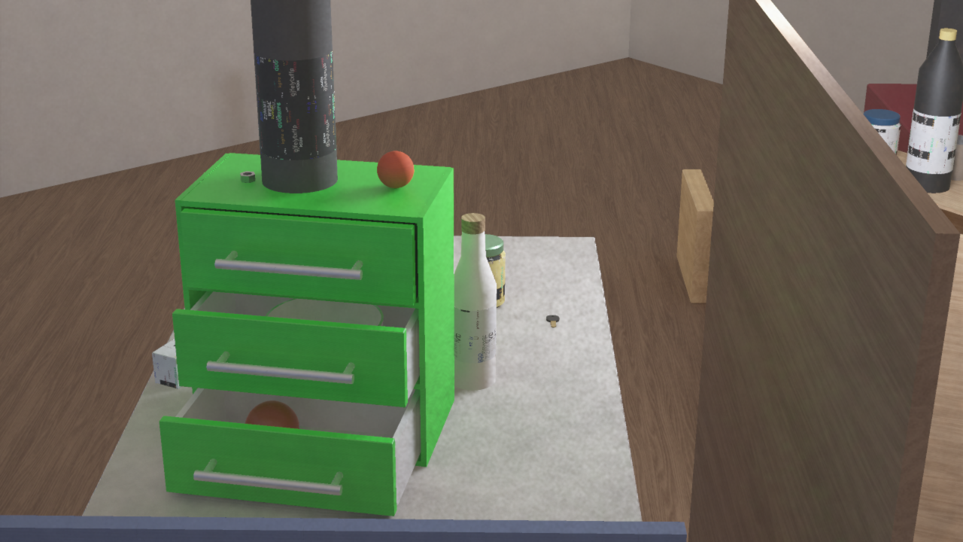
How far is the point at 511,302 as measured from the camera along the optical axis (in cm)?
205.5

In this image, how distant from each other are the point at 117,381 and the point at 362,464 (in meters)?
2.135

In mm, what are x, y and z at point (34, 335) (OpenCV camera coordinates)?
(-1208, 174, 3721)

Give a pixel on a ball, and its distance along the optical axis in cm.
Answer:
[395, 169], 156.2 cm

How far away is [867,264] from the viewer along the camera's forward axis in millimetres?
1337

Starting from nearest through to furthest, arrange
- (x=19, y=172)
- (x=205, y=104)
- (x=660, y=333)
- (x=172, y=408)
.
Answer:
1. (x=172, y=408)
2. (x=660, y=333)
3. (x=19, y=172)
4. (x=205, y=104)

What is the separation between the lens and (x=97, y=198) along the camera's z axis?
4681mm

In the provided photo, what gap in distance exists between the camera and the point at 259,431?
1508mm

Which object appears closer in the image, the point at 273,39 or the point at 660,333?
the point at 273,39

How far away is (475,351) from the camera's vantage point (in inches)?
70.14

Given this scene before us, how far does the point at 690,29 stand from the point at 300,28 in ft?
15.638

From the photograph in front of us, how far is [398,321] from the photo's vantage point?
1686mm

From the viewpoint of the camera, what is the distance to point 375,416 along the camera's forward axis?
5.489 feet

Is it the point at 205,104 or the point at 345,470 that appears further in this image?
the point at 205,104

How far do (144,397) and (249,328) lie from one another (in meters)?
0.324

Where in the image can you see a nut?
(247,177)

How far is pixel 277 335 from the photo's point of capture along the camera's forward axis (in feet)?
5.012

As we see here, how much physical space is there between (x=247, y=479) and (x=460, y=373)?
0.390 metres

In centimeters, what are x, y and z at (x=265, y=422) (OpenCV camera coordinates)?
(-25.1, 17.6, 160.0)
